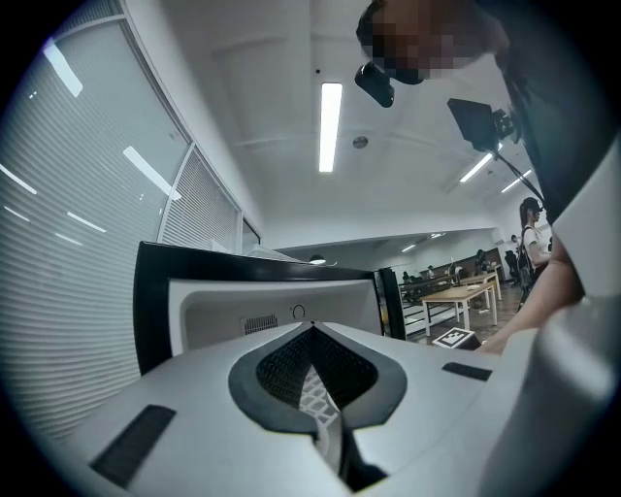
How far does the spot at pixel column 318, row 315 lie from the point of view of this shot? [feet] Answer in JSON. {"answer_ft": 1.4}
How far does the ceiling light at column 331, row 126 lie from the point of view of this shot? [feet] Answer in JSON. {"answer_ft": 4.4}
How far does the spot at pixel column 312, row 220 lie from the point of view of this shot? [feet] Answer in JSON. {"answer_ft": 9.9}
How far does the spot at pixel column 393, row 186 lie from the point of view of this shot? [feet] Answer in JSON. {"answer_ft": 10.4}
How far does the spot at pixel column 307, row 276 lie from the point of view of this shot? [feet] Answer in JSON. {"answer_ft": 0.6}
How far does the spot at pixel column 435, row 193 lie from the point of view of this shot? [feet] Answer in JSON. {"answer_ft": 10.5}
